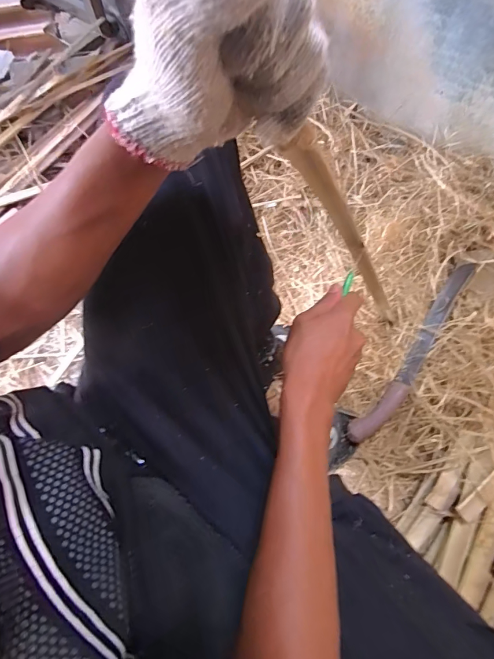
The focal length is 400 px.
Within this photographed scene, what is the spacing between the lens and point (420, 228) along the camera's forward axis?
74.0cm

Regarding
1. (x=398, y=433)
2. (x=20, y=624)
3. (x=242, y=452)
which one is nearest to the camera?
(x=20, y=624)

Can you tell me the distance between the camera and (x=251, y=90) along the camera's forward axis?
0.175 metres

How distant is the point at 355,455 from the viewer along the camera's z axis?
727 mm

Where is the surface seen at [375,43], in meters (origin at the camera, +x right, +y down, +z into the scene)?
(0.260, -0.575, 0.711)

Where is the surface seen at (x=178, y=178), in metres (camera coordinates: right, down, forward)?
(-0.052, -0.125, 0.315)

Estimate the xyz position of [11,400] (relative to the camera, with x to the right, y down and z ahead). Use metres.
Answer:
(-0.190, 0.053, 0.359)

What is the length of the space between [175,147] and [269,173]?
74.1 centimetres

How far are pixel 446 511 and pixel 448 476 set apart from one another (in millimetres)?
52

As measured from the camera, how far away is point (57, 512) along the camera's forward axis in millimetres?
307

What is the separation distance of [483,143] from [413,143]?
0.474ft

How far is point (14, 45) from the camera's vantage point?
45.14 inches

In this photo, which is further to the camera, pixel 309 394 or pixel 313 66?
pixel 309 394

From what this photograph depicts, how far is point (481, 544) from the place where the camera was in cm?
62.3

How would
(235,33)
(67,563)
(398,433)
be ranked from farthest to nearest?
(398,433) → (67,563) → (235,33)

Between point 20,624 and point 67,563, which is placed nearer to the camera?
point 20,624

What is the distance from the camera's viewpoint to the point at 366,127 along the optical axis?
2.860ft

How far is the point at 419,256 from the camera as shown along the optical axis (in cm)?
75.0

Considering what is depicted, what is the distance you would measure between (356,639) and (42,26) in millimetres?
1521

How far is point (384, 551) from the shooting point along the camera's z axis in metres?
0.480

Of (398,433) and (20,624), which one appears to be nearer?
(20,624)

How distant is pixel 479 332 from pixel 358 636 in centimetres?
49.0

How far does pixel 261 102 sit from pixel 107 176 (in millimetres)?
106
